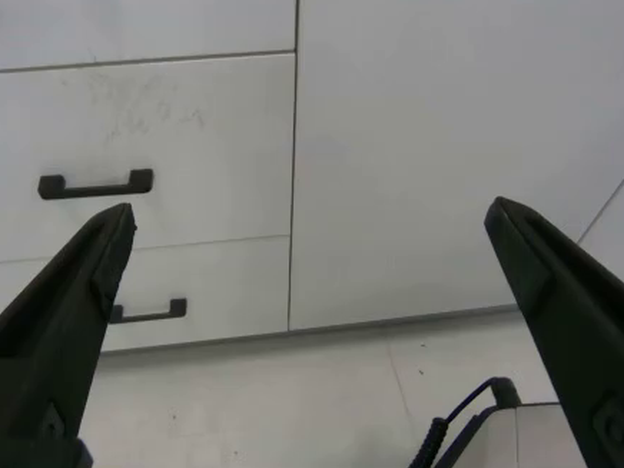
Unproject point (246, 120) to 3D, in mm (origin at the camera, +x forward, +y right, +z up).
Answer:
(410, -58, 98)

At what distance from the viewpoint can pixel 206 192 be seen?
1.505 ft

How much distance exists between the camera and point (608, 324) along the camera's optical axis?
0.293 ft

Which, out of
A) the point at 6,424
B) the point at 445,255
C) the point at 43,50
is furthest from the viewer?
the point at 445,255

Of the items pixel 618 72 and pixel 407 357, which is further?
pixel 407 357

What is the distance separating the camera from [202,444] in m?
0.655

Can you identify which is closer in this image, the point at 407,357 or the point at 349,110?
the point at 349,110

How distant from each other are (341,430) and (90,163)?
1.666ft

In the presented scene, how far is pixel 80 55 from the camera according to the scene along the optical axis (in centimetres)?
34.5

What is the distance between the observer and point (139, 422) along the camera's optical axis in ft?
2.186

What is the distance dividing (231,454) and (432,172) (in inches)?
18.55

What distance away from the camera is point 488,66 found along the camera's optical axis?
1.374 feet

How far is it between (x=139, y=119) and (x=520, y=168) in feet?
1.277

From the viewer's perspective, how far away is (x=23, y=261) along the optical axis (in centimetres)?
48.7

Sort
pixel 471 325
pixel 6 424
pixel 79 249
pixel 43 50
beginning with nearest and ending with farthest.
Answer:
pixel 6 424, pixel 79 249, pixel 43 50, pixel 471 325

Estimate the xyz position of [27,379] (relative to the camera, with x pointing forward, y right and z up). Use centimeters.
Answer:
(7.1, -4.6, -2.3)

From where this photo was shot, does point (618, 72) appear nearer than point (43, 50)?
No

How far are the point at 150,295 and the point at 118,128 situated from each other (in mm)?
237

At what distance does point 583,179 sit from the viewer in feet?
1.809

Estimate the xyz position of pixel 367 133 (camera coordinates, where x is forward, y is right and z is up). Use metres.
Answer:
(0.445, 0.050, 0.093)

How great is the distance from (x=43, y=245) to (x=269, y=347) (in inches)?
15.71

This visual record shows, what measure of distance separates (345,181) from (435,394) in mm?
425

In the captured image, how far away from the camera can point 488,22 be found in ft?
1.271
